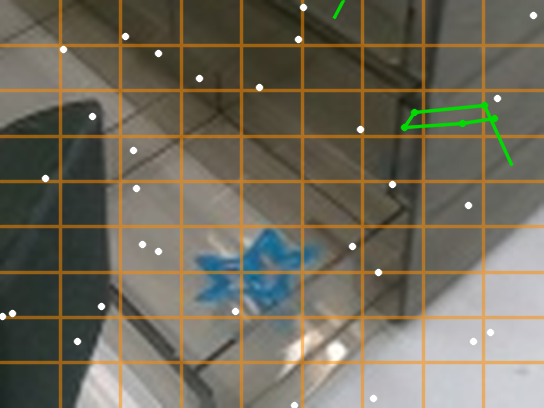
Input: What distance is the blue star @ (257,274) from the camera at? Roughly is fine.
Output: 23 cm.
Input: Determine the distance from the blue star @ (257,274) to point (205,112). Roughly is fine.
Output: 5 cm.
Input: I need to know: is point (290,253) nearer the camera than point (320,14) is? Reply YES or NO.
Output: NO.
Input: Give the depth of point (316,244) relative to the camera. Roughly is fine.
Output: 23 cm.
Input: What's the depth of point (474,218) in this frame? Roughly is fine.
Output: 21 cm.
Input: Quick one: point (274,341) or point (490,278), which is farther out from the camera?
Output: Point (490,278).
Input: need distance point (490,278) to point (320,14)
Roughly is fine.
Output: 9 cm.
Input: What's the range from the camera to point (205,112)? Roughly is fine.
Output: 24 cm.
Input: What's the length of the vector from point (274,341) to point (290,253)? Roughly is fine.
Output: 4 cm.
